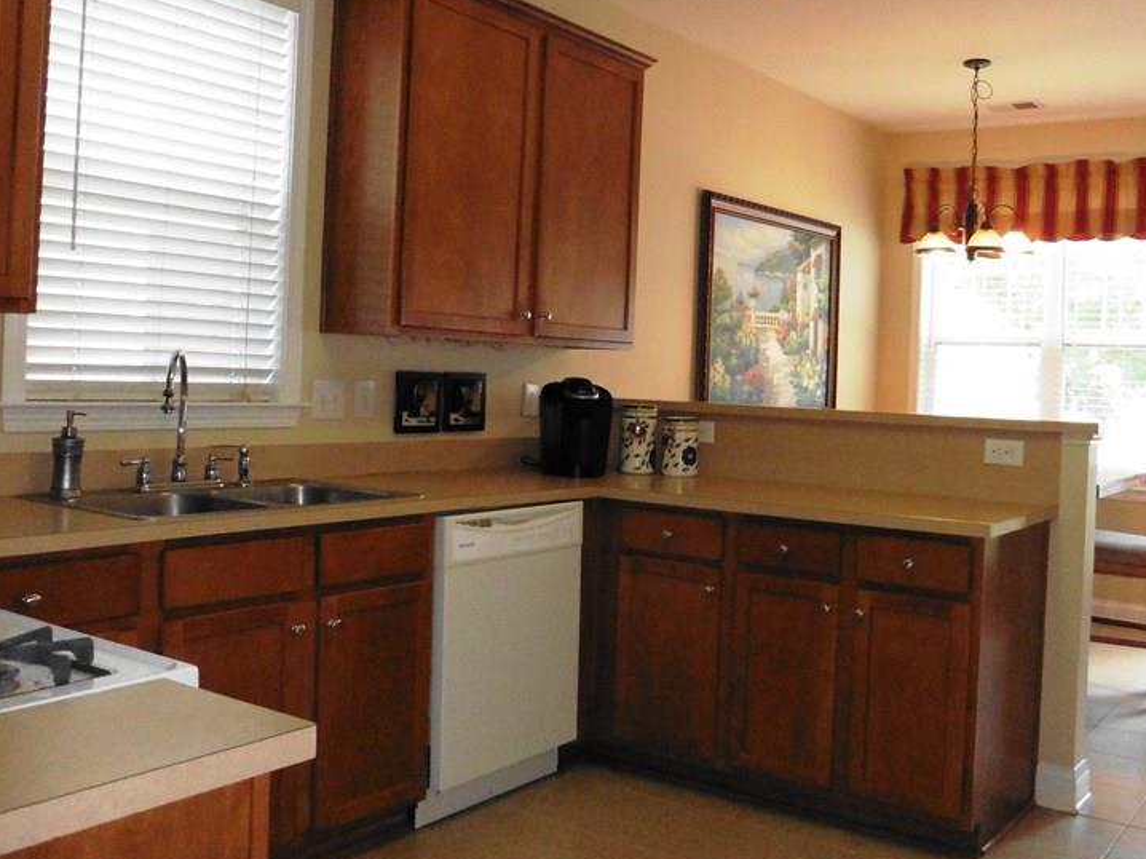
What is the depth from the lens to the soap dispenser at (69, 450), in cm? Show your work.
Edges: (69, 410), (66, 502)
Actual size across the line of sight: about 21.9 cm
Apparent size = sqrt((69 - 66)^2 + (502 - 410)^2) = 92 px
Focal length: about 1130 px
Distance from the camera = focal length * actual size / apparent size = 1130 * 21.9 / 92 = 269.0 cm
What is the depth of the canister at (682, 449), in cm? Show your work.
Edges: (681, 415), (677, 477)
Actual size across the line of sight: about 22.3 cm
Apparent size = sqrt((681 - 677)^2 + (477 - 415)^2) = 62 px
Distance from the camera = focal length * actual size / apparent size = 1130 * 22.3 / 62 = 406.4 cm
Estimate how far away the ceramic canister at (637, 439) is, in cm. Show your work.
Edges: (639, 403), (634, 475)
Actual size across the line of sight: about 25.6 cm
Apparent size = sqrt((639 - 634)^2 + (475 - 403)^2) = 72 px
Distance from the camera = focal length * actual size / apparent size = 1130 * 25.6 / 72 = 401.8 cm
